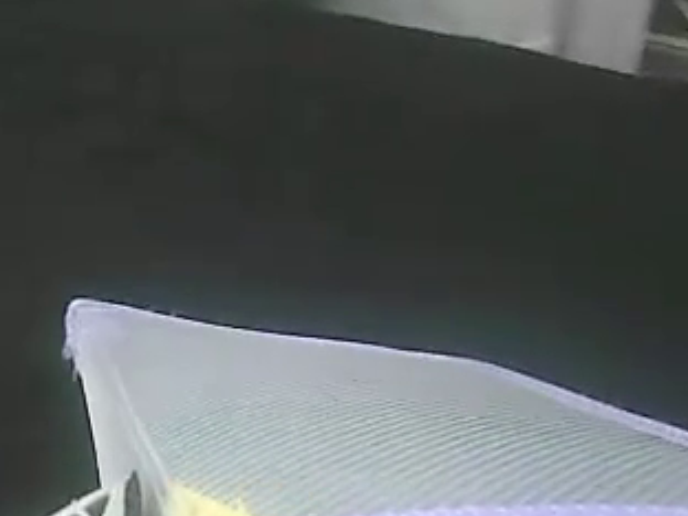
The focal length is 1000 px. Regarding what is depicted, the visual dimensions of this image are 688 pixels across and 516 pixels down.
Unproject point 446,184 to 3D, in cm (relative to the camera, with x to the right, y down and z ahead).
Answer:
(3.6, -2.6, 35.9)

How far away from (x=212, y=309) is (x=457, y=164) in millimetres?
107

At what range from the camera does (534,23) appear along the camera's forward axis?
2.195ft

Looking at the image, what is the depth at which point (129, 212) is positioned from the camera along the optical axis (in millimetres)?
337

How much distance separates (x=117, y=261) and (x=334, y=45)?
132 millimetres

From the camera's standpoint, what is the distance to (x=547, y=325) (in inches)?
12.84

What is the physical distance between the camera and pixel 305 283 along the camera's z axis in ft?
1.071

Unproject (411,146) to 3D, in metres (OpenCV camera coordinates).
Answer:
(0.024, -0.040, 0.369)

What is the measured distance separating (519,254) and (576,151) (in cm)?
5.6

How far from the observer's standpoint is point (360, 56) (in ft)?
1.304

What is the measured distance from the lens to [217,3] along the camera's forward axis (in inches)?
16.15

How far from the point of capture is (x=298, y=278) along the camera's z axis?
32.7 centimetres

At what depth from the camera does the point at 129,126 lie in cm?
36.2

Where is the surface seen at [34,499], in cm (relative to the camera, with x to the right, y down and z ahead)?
(-8.7, 6.8, 27.3)

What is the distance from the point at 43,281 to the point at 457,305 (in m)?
0.134

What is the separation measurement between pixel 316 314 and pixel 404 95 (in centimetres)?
10.6

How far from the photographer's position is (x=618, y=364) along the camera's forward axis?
1.051 feet

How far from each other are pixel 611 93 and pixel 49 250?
8.56 inches
